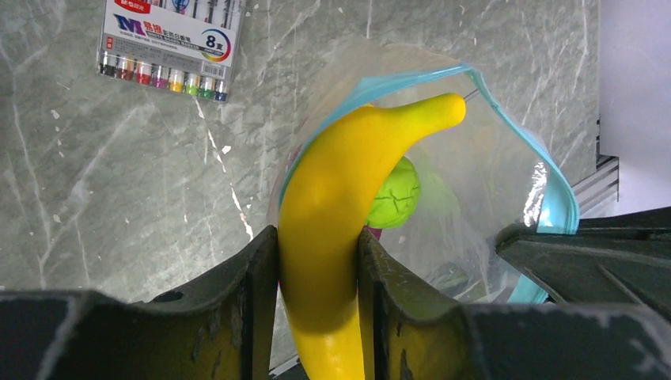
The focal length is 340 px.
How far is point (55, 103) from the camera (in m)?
0.26
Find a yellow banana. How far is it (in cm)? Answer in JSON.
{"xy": [353, 154], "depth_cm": 12.3}
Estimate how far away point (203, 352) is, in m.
0.06
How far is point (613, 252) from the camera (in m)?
0.13
